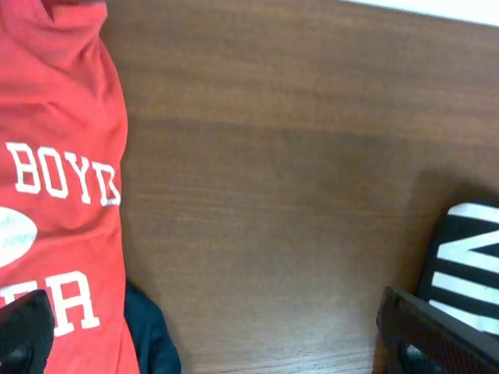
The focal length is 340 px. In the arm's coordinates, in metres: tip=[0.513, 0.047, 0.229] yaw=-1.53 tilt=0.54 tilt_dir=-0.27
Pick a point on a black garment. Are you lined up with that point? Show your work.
Black garment: at (158, 357)
Spot straight below the gripper: (173, 236)
Offset right in the image ≈ -0.012 m
Offset up in the image ≈ -0.111 m
Image right, in the arm's axes = (cos(yaw), sin(yaw)) = (cos(-1.53), sin(-1.53)) = (0.041, -0.999)
Image up, in the arm's axes = (-sin(yaw), cos(yaw)) = (0.999, 0.041)
Move = offset right · image right + offset up · image up = -0.012 · (0.041, -0.999) + (-0.111) · (0.999, 0.041) = (-0.111, 0.007) m
Target = tip + move = (0.513, 0.047) + (-0.111, 0.007) = (0.402, 0.054) m
Length of the move = √((-0.111)² + 0.007²) = 0.111 m
Lined up (within 0.02 m)? 0.111 ≥ 0.02, so no
